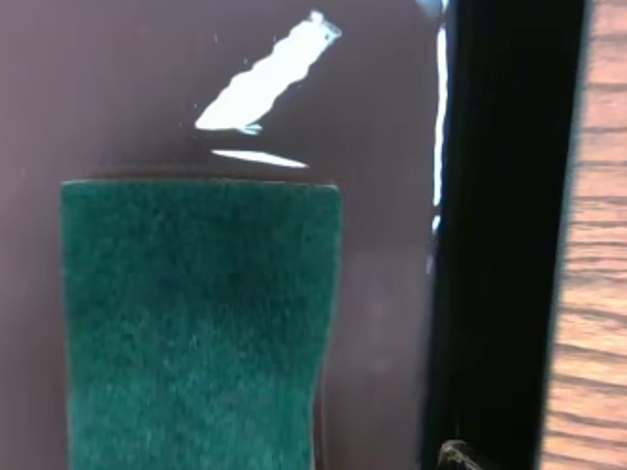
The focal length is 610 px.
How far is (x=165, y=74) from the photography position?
0.457 ft

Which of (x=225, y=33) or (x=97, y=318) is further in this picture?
(x=225, y=33)

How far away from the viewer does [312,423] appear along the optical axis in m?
0.127

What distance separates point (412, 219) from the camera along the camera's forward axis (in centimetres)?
15.3

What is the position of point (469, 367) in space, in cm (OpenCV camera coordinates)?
(3.4, 3.0, 14.4)

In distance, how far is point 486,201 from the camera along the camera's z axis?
13.9 centimetres

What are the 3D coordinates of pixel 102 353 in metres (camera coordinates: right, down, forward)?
(-0.042, 0.024, 0.116)

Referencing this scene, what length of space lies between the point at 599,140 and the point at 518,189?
0.047 m

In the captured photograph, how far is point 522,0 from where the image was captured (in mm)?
127

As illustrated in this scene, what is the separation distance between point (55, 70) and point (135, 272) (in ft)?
0.182

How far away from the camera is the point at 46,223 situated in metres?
0.137

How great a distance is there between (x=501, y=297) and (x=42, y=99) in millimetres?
110

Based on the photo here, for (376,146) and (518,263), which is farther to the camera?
(376,146)

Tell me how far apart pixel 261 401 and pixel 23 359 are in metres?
0.062

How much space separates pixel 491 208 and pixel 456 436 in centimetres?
5.4

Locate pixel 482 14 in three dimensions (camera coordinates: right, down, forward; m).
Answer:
(0.035, -0.047, 0.140)

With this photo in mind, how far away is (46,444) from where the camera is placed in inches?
5.58

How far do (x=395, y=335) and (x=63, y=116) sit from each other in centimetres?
9.6

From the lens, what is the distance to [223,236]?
4.65 inches

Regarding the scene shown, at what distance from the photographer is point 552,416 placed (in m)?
0.168
